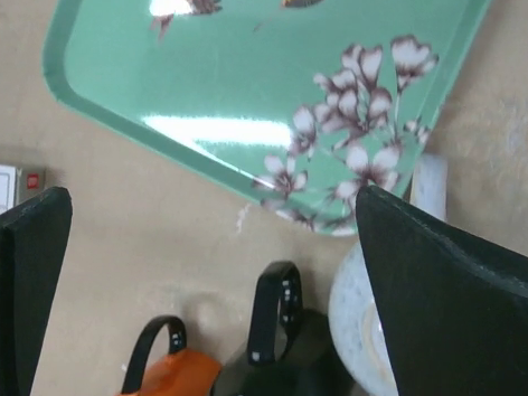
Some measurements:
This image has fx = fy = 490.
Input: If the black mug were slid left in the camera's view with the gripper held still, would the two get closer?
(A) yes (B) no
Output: A
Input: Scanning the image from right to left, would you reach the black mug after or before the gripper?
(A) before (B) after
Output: A
